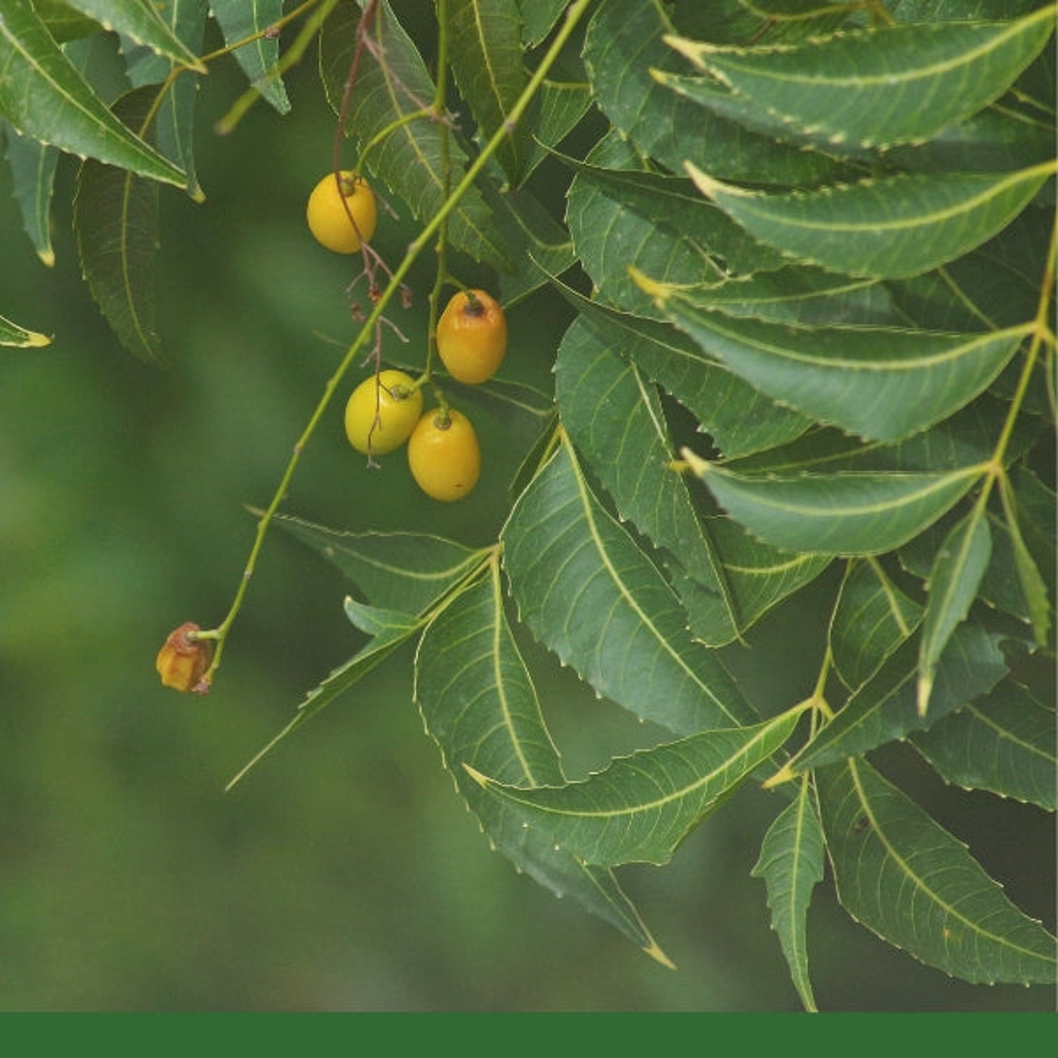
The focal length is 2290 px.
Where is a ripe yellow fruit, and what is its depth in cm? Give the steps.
Location: (471, 335)
Edges: (471, 383), (473, 291)
Span in pixels = √((473 - 471)² + (383 - 291)²) = 92 px
Physical span ≈ 1.5 cm
Distance = focal length · physical span / span in pixels = 2290 · 1.5 / 92 = 37.3 cm
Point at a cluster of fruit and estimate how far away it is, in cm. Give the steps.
Location: (399, 392)
Edges: (346, 173), (462, 494)
Span in pixels = √((462 - 346)² + (494 - 173)²) = 341 px
Physical span ≈ 5.6 cm
Distance = focal length · physical span / span in pixels = 2290 · 5.6 / 341 = 37.6 cm
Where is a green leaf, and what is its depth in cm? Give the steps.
Location: (503, 745)
Edges: (439, 614), (665, 963)
Span in pixels = √((665 - 439)² + (963 - 614)²) = 416 px
Physical span ≈ 6.7 cm
Distance = focal length · physical span / span in pixels = 2290 · 6.7 / 416 = 36.9 cm
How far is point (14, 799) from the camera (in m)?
0.457
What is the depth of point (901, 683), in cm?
32.0
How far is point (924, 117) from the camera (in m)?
0.291
